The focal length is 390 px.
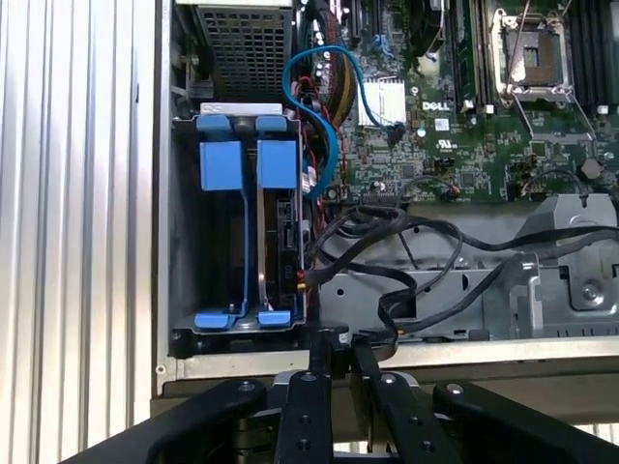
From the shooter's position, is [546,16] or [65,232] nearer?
[65,232]

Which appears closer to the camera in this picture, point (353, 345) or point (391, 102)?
point (353, 345)

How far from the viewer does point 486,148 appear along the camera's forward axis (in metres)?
0.362

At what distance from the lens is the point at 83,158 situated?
346 mm

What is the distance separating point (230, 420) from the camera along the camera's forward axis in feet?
0.297

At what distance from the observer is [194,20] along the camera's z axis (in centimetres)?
21.3

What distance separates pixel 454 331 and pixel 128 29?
1.289 feet

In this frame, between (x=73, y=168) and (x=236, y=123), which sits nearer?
(x=236, y=123)

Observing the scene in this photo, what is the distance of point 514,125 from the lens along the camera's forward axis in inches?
14.49

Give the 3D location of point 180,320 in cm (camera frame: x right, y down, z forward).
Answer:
(-6.7, 4.4, 20.1)

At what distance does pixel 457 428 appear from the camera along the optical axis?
0.092 meters

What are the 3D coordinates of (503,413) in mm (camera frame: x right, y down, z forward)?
(45, 40, 87)

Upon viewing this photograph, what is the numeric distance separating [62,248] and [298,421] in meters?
0.334

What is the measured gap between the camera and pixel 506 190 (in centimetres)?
36.2

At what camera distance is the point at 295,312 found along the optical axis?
0.202m

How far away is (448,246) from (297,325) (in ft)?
0.700

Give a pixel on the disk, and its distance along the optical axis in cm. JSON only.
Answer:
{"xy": [286, 237], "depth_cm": 20.7}

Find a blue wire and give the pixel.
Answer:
(328, 128)

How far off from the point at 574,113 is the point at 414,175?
0.578 feet
